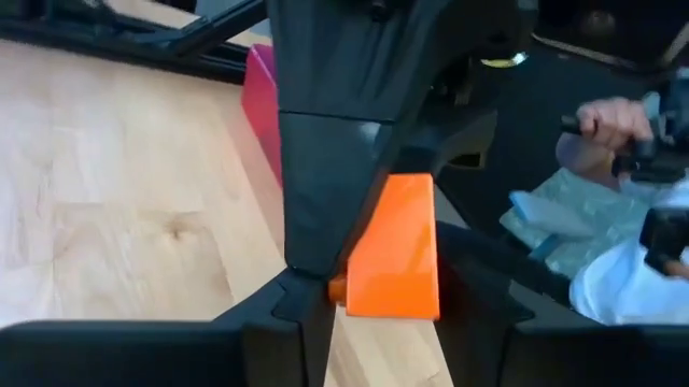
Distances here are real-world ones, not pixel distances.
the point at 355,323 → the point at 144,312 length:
14.3 centimetres
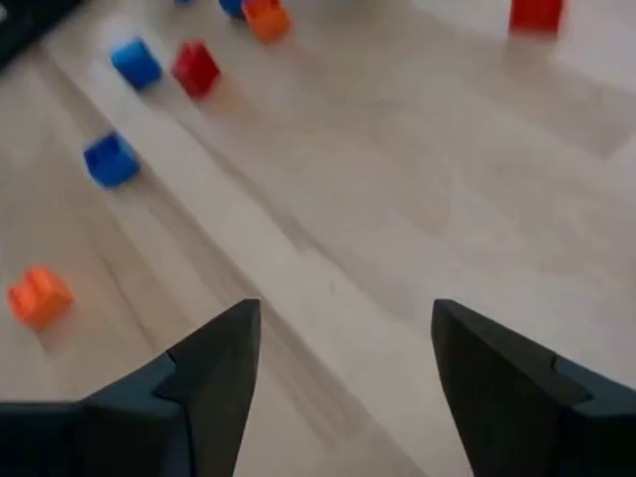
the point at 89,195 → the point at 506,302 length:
32.1 centimetres
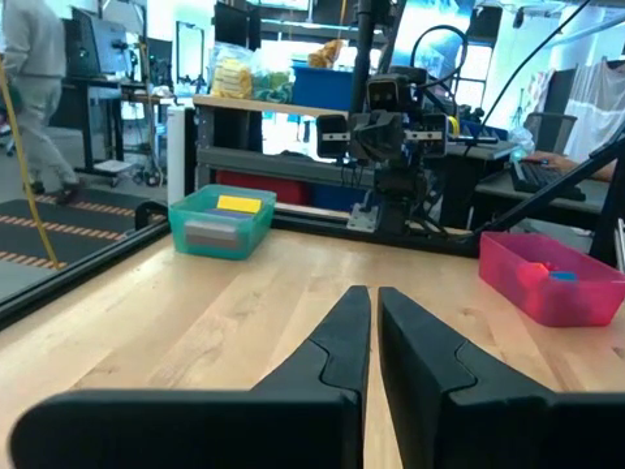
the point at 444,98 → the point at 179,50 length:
456.6 centimetres
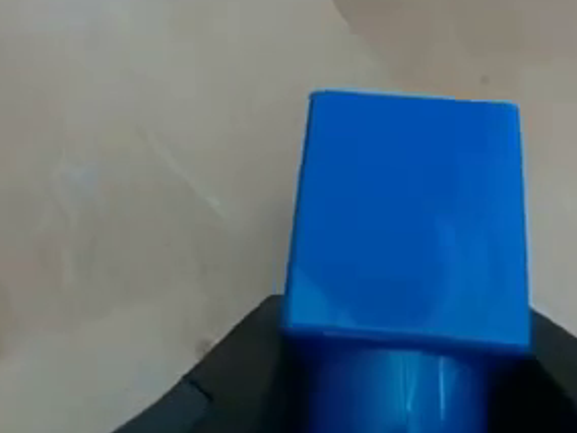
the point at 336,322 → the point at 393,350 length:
0.8 centimetres
